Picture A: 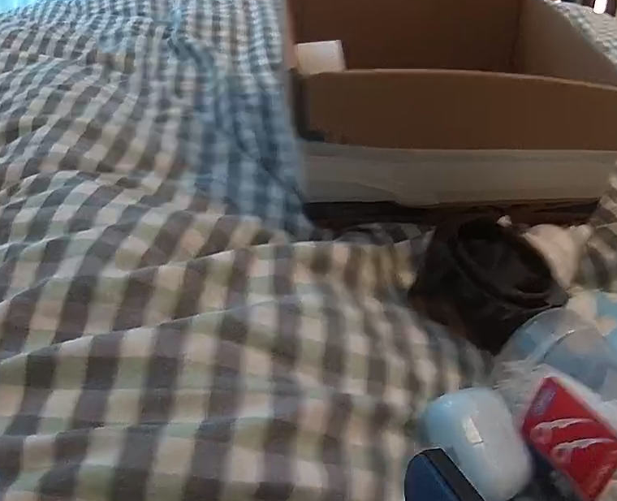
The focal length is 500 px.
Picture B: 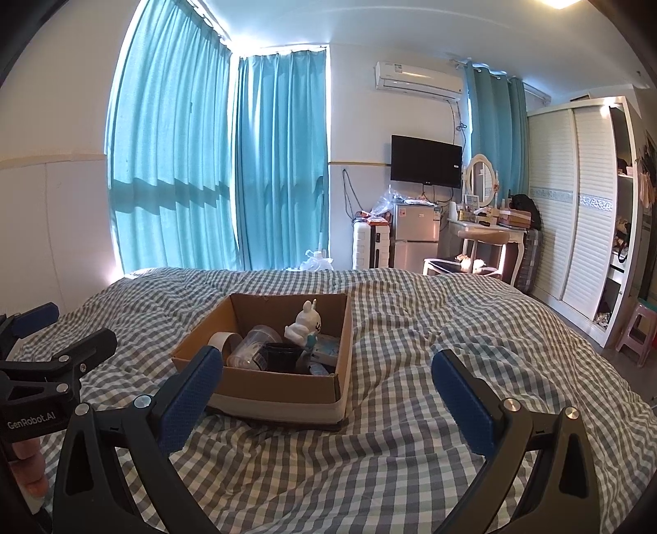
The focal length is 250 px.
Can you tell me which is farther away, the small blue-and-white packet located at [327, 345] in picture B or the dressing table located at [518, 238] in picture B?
dressing table

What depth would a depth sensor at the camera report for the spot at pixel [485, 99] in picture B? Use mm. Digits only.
1780

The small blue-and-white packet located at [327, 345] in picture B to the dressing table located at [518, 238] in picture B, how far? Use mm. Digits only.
2345

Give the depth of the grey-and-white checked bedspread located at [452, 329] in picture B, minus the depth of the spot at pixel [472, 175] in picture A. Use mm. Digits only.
153

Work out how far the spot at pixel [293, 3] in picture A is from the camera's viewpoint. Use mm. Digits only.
372

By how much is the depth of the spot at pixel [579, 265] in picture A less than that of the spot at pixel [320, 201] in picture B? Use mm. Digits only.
2084

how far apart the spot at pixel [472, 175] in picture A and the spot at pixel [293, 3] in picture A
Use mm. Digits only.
206

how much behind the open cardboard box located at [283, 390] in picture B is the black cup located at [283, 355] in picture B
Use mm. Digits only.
98

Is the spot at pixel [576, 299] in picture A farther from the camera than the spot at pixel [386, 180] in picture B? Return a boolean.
False

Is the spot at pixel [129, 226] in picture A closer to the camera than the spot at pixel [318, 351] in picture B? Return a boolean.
True

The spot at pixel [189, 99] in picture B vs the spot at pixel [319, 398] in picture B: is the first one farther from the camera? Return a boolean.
True

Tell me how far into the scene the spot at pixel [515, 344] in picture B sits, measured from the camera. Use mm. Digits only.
319

